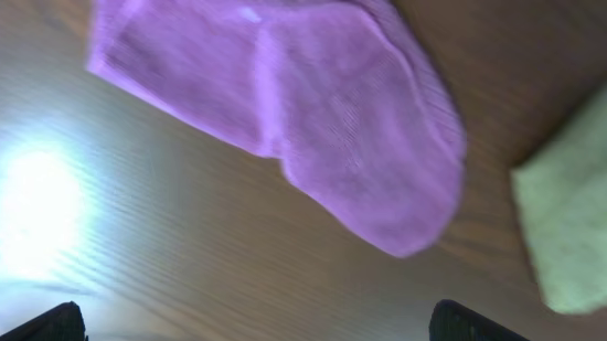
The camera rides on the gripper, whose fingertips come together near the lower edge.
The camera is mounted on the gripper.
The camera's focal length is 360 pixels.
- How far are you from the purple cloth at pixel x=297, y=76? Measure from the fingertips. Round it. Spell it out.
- Twenty-one centimetres
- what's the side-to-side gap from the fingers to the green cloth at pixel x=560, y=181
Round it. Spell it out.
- Twenty-three centimetres right
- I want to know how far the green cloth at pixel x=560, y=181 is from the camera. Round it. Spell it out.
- Twenty-seven centimetres
